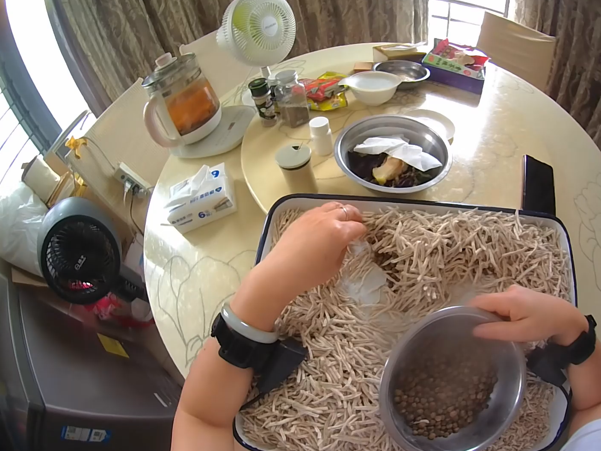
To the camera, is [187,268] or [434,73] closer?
[187,268]

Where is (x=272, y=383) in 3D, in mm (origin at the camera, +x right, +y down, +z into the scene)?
(-37, 180, 261)

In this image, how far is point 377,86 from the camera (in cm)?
47.3

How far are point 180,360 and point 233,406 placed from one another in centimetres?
16.1

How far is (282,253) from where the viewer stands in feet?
0.858

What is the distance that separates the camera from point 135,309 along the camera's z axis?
1.010 m

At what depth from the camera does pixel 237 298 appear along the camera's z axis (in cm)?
26.0

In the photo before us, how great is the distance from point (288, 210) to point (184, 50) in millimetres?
1059

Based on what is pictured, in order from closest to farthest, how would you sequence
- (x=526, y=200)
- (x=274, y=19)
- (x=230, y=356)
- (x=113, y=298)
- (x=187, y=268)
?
(x=230, y=356) → (x=526, y=200) → (x=187, y=268) → (x=274, y=19) → (x=113, y=298)

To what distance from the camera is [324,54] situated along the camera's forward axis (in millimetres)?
818

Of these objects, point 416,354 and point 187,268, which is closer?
point 416,354

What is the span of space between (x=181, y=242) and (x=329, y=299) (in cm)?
32.0

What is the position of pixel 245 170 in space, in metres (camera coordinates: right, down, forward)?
(-0.105, -0.103, 0.485)

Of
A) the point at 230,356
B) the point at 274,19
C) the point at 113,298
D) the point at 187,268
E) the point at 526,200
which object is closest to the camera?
the point at 230,356

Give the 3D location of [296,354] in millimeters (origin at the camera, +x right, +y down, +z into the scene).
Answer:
(-7, 136, 256)

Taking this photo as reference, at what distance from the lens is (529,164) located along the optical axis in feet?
1.113

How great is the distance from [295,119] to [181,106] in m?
0.285

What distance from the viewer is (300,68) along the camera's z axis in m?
0.780

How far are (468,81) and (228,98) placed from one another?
69.7cm

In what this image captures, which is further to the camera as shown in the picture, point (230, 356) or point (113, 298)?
point (113, 298)

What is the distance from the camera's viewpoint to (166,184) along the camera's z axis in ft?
1.949

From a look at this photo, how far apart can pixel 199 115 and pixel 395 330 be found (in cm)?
59.3

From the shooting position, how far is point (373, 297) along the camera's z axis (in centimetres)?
30.9
